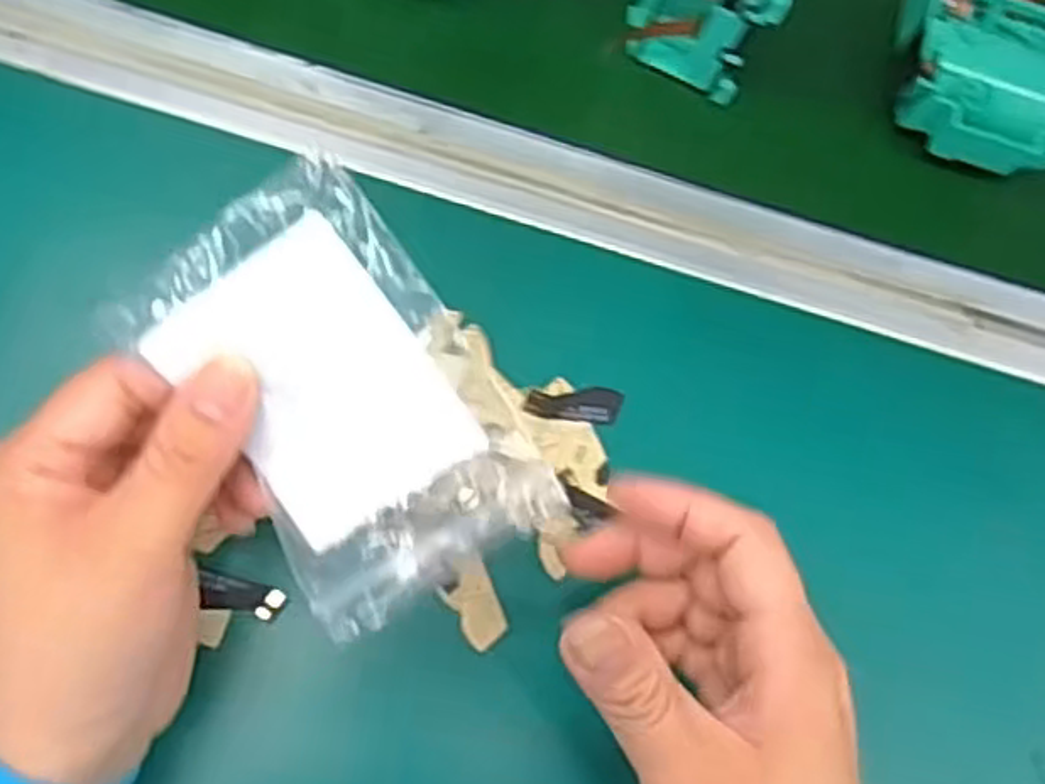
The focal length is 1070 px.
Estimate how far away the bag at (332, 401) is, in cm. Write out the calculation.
Edge pixels: (211, 225), (456, 568)
Actual span ~ 11.5 cm
Apparent span = sqrt((456 - 211)**2 + (568 - 225)**2) = 422 px
Distance = focal length * actual span / apparent span = 1070 * 11.5 / 422 = 29.2 cm
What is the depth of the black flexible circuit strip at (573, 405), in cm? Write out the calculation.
Edge pixels: (525, 397), (620, 409)
Actual span ~ 3.5 cm
Apparent span = sqrt((620 - 525)**2 + (409 - 397)**2) = 96 px
Distance = focal length * actual span / apparent span = 1070 * 3.5 / 96 = 39.0 cm
